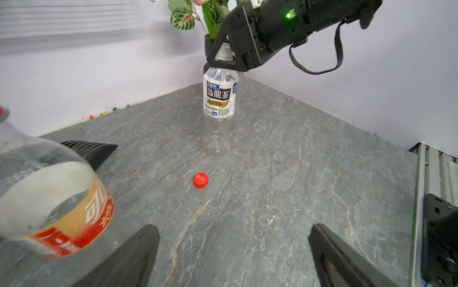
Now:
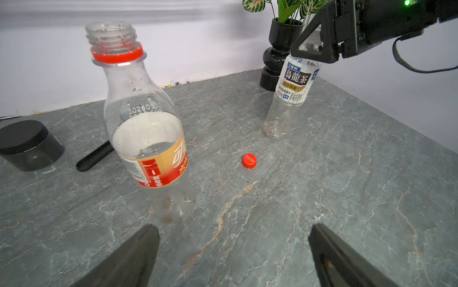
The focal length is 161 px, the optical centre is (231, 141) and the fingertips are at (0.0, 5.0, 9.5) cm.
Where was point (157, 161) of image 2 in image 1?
[60, 228]
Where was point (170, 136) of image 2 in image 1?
[75, 190]
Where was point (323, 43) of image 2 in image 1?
[234, 53]
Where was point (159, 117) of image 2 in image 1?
[53, 174]
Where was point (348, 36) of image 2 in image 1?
[250, 47]
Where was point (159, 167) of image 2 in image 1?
[66, 232]
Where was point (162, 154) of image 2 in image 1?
[64, 218]
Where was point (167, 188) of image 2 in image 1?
[90, 248]
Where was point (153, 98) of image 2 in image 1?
[35, 156]
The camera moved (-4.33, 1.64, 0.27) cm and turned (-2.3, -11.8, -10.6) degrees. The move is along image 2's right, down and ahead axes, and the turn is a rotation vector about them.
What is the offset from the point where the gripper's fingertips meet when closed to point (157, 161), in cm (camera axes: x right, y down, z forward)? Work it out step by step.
Same point in image 1: (60, 228)
Lens distortion: small
With the camera's turn undone = (60, 228) rotated by (2.3, 11.8, 10.6) degrees = (111, 182)
Disparity in x = 111 - 157 = -46 px
Pixels from centre = 111 - 231 = -120 px
Depth = (focal length * move right - pixels from centre * move ahead) / disparity = (161 * (-4.33) - (-120) * 0.27) / (-46) = (-697.13 - (-32.4)) / (-46) = -664.73 / (-46) = 14.5 cm
Right of the camera = (x - centre x) * depth / focal length = (157 - 231) * 14.5 / 161 = -6.7 cm
Down from the camera = (y - centre y) * depth / focal length = (161 - 141) * 14.5 / 161 = 1.8 cm
From the fingertips = (right, down, depth) - fingertips = (-6.7, 1.8, 14.5) - (0.0, 5.0, 9.5) = (-6.7, -3.2, 5.0) cm
If I closed now, would that point be between the fingertips? no
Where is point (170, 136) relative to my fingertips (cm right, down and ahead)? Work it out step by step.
Same point in image 1: (75, 190)
Lens distortion: small
With the camera's turn undone = (75, 190) rotated by (2.3, 11.8, 10.6) degrees = (125, 154)
Disparity in x = 125 - 170 = -45 px
Pixels from centre = 125 - 231 = -106 px
Depth = (focal length * move right - pixels from centre * move ahead) / disparity = (161 * (-4.33) - (-106) * 0.27) / (-45) = (-697.13 - (-28.62)) / (-45) = -668.51 / (-45) = 14.9 cm
Right of the camera = (x - centre x) * depth / focal length = (170 - 231) * 14.9 / 161 = -5.6 cm
Down from the camera = (y - centre y) * depth / focal length = (136 - 141) * 14.9 / 161 = -0.5 cm
From the fingertips = (right, down, depth) - fingertips = (-5.6, -0.5, 14.9) - (0.0, 5.0, 9.5) = (-5.6, -5.5, 5.4) cm
If I closed now, would that point be between the fingertips? no
